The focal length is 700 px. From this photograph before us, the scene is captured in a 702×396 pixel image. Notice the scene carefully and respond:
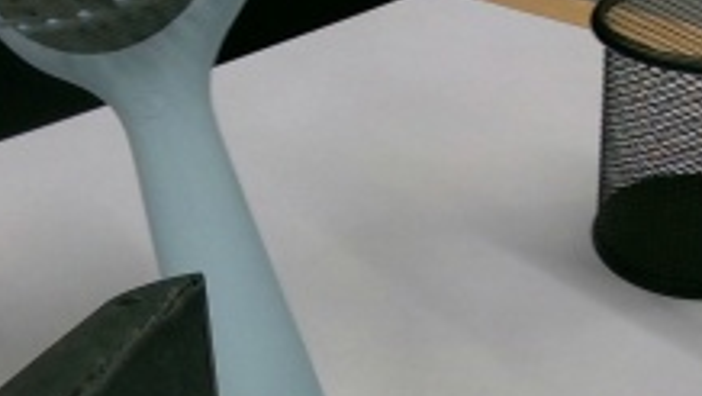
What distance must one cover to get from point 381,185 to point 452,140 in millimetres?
55

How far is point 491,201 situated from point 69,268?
0.203 m

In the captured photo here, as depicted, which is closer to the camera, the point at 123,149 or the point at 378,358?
the point at 378,358

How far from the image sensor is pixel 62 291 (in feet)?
1.100

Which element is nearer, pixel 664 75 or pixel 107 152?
pixel 664 75

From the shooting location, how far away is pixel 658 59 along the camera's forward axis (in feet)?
0.706

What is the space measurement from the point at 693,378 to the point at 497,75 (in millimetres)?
273

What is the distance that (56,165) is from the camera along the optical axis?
1.466 ft

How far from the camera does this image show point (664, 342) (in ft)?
0.779

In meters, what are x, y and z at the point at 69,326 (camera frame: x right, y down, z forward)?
(-0.118, 0.055, 0.311)

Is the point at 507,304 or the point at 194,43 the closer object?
the point at 194,43

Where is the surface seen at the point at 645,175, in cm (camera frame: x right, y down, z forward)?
(10.6, -0.8, 24.1)

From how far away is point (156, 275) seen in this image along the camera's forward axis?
332 mm

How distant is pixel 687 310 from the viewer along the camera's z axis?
24.8cm

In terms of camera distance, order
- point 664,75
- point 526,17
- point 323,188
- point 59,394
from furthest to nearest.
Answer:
1. point 526,17
2. point 323,188
3. point 664,75
4. point 59,394

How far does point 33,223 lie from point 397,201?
193mm

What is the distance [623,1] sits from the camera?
261mm

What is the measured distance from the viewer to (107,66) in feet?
0.571

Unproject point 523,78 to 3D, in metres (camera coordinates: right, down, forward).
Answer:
(0.111, -0.076, 0.445)

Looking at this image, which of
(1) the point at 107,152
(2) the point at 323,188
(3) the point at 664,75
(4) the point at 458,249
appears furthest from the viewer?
(1) the point at 107,152

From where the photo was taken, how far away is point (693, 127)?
0.713ft

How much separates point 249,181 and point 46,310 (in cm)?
11.9

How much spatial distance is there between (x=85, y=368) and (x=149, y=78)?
4.49 inches
